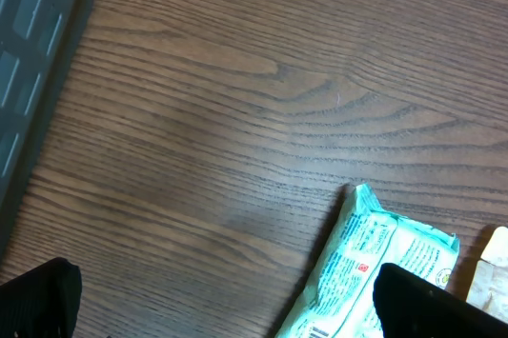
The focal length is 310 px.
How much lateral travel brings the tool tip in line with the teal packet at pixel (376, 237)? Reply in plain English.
The left/right displacement of the teal packet at pixel (376, 237) relative to the tool tip is 91 millimeters to the right.

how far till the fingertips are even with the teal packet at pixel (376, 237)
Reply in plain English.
For the fingertips to be even with the teal packet at pixel (376, 237), the arm must advance 76 millimeters.

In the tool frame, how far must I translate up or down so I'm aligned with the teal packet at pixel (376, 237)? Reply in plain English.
In the end effector's frame, the vertical correction needed to align with the teal packet at pixel (376, 237) is 46 millimeters down.

